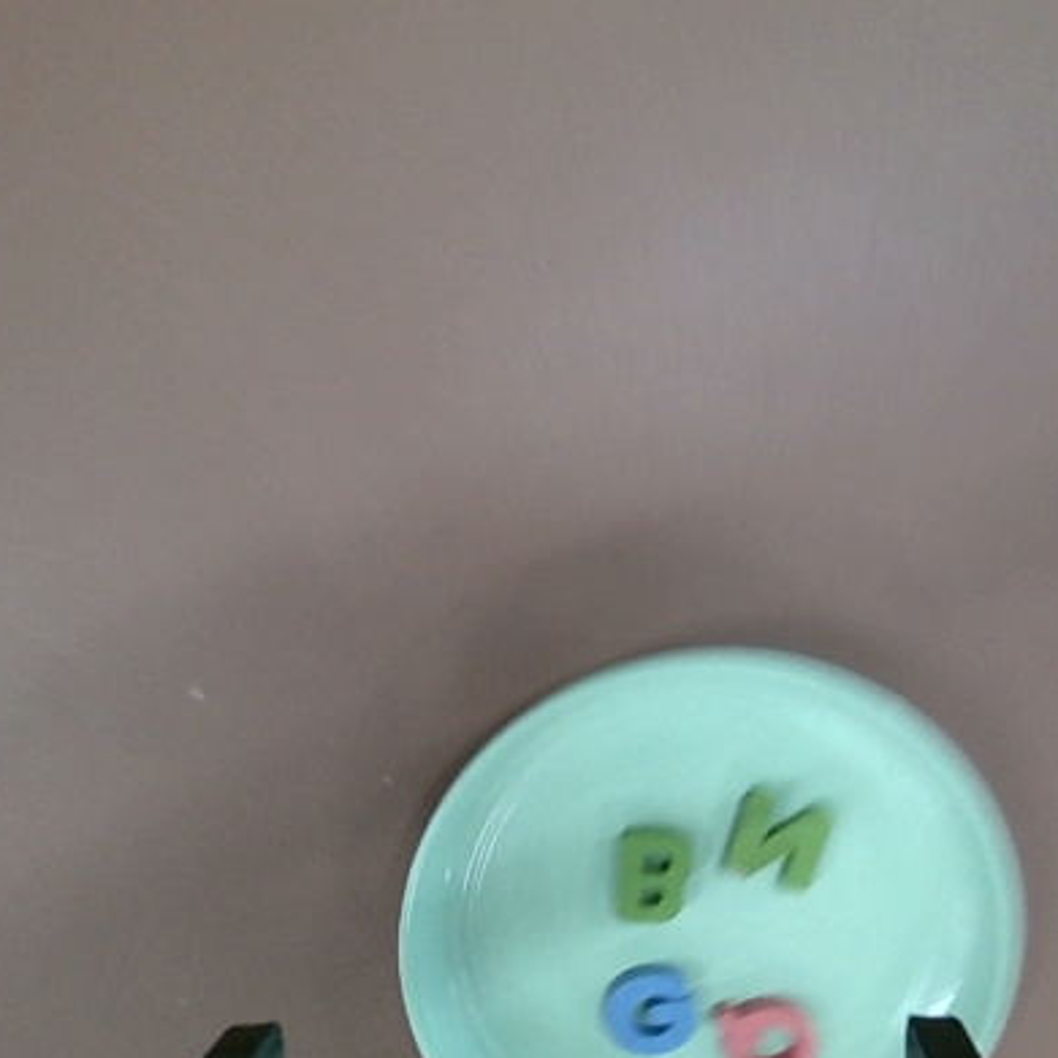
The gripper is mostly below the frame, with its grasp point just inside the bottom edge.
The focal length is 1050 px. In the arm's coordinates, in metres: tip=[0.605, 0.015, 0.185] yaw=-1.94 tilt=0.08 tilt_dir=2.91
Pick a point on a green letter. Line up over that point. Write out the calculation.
Green letter: at (796, 842)
Spot straight below the gripper: (619, 731)
Error right in the picture ≈ 0.057 m
Error up in the picture ≈ -0.039 m
Picture right, in the arm's axes = (cos(yaw), sin(yaw)) = (cos(-1.94), sin(-1.94)) = (-0.361, -0.933)
Picture up, in the arm's axes = (-sin(yaw), cos(yaw)) = (0.933, -0.361)
Move = error right × picture right + error up × picture up = 0.057 × (-0.361, -0.933) + (-0.039) × (0.933, -0.361) = (-0.057, -0.039) m
Goal = tip + move = (0.605, 0.015) + (-0.057, -0.039) = (0.548, -0.024) m
Distance to move = √((-0.057)² + (-0.039)²) = 0.069 m
Lined up already (within 0.02 m)? 0.069 ≥ 0.02, so no
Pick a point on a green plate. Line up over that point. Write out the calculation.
Green plate: at (904, 923)
Spot straight below the gripper: (619, 731)
Error right in the picture ≈ 0.095 m
Error up in the picture ≈ -0.071 m
Picture right, in the arm's axes = (cos(yaw), sin(yaw)) = (cos(-1.94), sin(-1.94)) = (-0.361, -0.933)
Picture up, in the arm's axes = (-sin(yaw), cos(yaw)) = (0.933, -0.361)
Move = error right × picture right + error up × picture up = 0.095 × (-0.361, -0.933) + (-0.071) × (0.933, -0.361) = (-0.101, -0.063) m
Goal = tip + move = (0.605, 0.015) + (-0.101, -0.063) = (0.504, -0.048) m
Distance to move = √((-0.101)² + (-0.063)²) = 0.119 m
Lined up already (within 0.02 m)? 0.119 ≥ 0.02, so no
